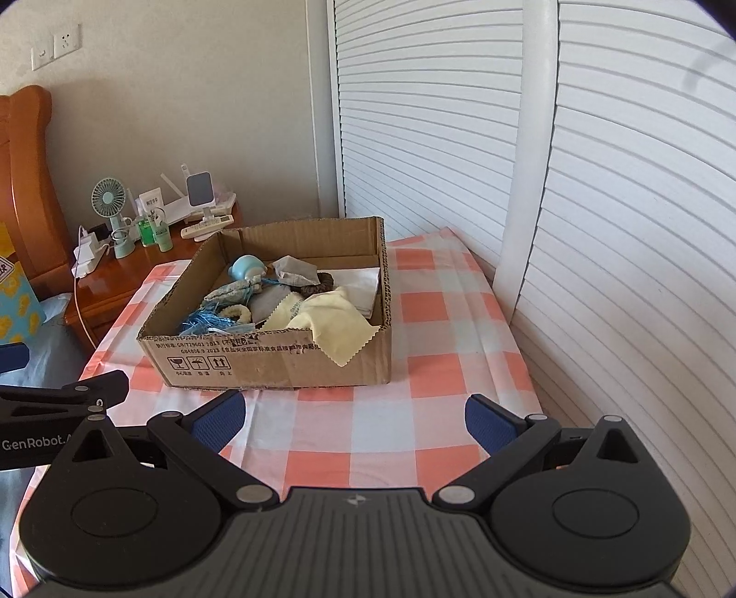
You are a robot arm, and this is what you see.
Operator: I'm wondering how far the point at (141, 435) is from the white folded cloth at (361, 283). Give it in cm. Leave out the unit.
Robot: 35.3
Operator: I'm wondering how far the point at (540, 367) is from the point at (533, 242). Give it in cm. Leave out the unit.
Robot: 16.8
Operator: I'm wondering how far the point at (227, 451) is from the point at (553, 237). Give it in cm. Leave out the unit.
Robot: 40.6
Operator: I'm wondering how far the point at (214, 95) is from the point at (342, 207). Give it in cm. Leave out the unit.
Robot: 54.6
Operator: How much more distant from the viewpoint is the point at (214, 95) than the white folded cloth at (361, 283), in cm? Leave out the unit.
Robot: 34.3
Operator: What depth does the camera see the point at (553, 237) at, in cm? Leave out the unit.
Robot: 33.9
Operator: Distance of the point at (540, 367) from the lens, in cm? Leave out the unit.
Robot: 41.5
